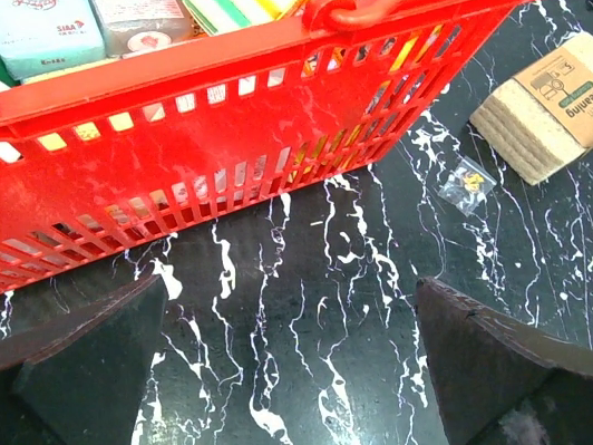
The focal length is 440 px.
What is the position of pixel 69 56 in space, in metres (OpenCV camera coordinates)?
(-0.167, -0.122, 0.316)

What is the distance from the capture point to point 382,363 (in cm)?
36.2

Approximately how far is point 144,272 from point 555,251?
0.38 m

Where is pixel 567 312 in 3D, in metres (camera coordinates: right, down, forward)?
(0.249, 0.083, 0.395)

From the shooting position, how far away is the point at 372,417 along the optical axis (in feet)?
1.13

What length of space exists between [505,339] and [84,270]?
358mm

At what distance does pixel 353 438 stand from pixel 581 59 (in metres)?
0.43

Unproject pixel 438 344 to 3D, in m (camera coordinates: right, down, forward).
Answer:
(0.041, 0.035, 0.123)

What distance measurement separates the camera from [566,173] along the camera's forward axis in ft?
1.49

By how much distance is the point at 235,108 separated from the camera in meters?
0.23

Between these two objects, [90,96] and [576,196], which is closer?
[90,96]

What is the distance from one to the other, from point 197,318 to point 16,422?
295 millimetres

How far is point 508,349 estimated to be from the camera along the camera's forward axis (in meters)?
0.08

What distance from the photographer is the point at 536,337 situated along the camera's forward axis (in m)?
0.09

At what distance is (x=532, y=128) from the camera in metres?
0.41

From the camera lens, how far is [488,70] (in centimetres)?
49.6

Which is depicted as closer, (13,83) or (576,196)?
(13,83)

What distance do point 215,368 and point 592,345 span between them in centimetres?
33.3

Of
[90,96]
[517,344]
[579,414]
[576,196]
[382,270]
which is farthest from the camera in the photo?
[576,196]

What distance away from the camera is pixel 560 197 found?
0.44 meters

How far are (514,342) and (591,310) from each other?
15.48 inches

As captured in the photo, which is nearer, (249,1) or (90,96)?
(90,96)

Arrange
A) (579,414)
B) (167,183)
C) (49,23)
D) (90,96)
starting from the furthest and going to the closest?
(49,23), (167,183), (90,96), (579,414)
